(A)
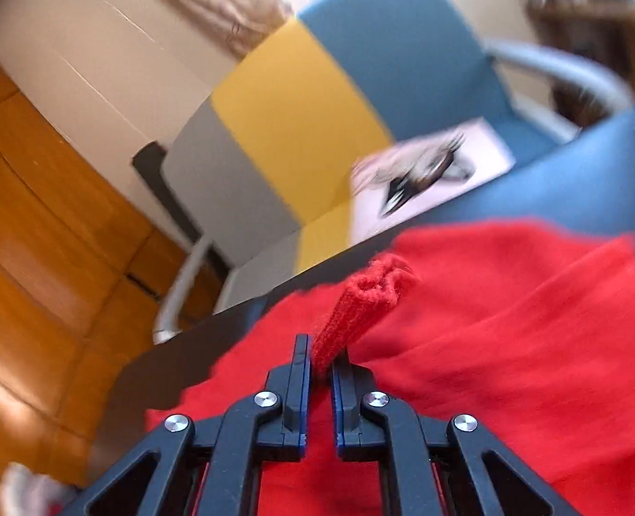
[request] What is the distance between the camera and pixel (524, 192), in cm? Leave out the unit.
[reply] 22.0
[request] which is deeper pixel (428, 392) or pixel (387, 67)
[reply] pixel (387, 67)
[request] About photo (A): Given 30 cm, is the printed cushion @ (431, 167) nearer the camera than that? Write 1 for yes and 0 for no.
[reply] 0
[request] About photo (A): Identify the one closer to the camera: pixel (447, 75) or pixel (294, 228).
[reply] pixel (447, 75)
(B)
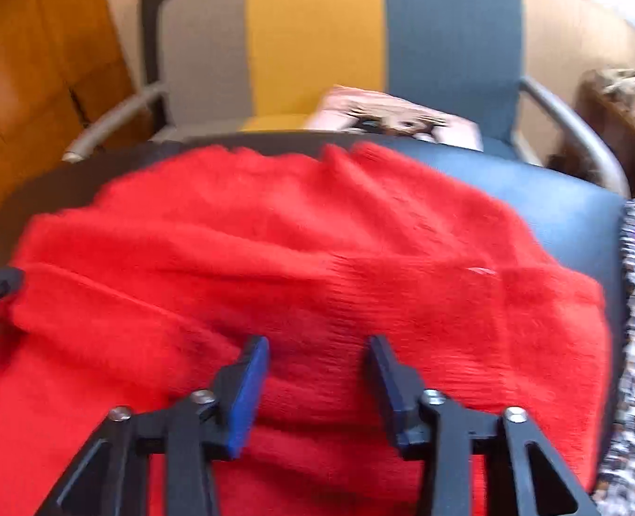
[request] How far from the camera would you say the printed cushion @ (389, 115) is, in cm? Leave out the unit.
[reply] 58.0
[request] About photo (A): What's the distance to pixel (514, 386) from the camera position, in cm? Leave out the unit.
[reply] 10.0
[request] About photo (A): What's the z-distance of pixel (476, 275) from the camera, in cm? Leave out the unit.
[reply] 16.8
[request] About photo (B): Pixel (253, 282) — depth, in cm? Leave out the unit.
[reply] 12.4
